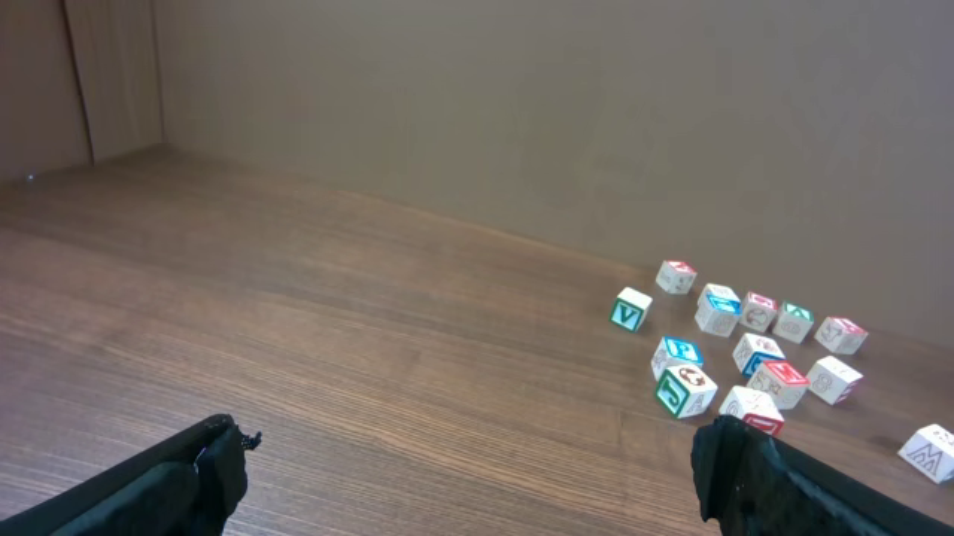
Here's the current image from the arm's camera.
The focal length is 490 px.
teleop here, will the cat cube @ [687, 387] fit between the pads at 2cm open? No.
